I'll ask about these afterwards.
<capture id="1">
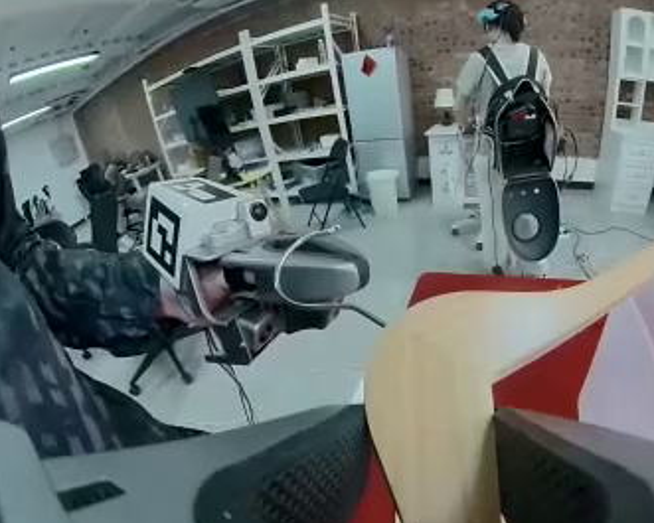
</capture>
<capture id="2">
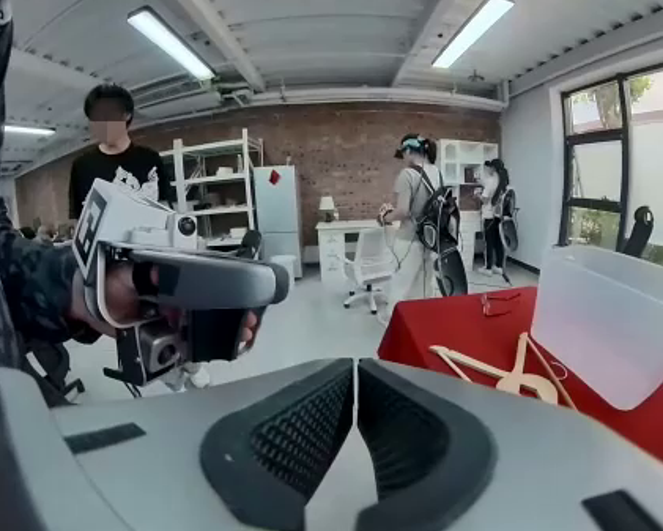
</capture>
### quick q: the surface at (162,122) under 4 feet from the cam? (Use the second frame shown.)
no

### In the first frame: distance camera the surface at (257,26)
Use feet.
12.3 feet

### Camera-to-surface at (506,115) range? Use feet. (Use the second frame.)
9.0 feet

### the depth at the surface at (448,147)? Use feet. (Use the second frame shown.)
8.9 feet

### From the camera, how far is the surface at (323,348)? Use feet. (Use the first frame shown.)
6.0 feet

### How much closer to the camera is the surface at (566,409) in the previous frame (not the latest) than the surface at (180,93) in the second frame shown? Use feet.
7.4 feet

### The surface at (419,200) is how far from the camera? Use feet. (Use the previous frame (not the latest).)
10.9 feet

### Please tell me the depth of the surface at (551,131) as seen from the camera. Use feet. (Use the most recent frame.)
6.6 feet

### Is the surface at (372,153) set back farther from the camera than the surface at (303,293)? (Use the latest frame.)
yes

